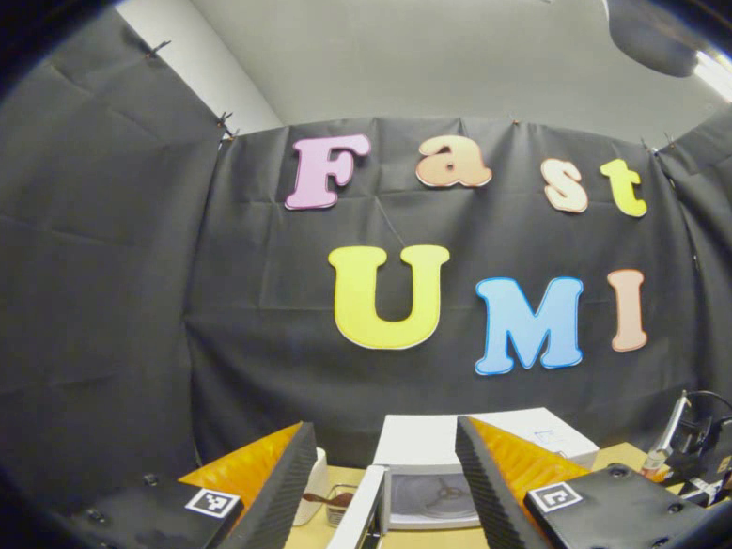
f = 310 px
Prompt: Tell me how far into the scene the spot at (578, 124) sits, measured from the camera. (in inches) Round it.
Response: Approx. 73 in

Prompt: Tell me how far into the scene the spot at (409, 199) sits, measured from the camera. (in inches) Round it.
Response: Approx. 38 in

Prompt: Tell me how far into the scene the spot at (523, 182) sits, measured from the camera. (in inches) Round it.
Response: Approx. 36 in

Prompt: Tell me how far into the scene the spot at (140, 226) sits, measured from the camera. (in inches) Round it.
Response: Approx. 27 in

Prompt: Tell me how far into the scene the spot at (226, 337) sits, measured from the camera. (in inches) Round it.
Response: Approx. 34 in

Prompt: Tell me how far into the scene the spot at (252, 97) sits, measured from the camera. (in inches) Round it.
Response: Approx. 81 in

